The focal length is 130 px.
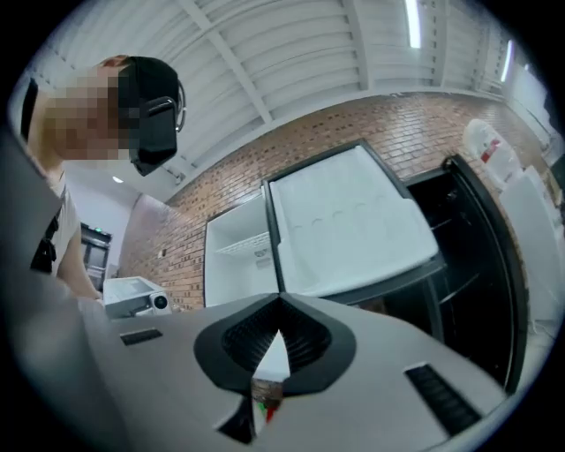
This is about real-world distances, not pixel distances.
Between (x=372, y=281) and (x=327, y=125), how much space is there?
1356 mm

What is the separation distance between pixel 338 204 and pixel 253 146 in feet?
4.56

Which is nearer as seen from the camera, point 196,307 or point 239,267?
point 239,267

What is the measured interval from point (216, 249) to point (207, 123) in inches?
68.87

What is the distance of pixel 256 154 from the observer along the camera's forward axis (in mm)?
1257

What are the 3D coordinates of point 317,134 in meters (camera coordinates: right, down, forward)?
(0.333, -0.816, 1.043)

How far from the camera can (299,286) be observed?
288mm

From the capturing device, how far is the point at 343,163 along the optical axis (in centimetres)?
37.0

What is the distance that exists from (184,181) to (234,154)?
1.07 metres

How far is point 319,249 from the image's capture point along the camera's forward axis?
1.013 feet

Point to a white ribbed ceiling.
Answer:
(290,53)

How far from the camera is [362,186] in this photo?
318mm

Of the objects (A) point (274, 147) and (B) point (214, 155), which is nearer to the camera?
(A) point (274, 147)

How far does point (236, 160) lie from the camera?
1380 millimetres

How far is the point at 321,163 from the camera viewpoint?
405 mm

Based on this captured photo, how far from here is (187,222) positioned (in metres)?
1.37

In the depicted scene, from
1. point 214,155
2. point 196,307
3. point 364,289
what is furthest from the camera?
point 214,155

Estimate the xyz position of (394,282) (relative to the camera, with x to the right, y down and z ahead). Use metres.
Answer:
(0.239, 0.122, 0.215)

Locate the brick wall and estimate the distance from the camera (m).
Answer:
[177,220], 1.492 m
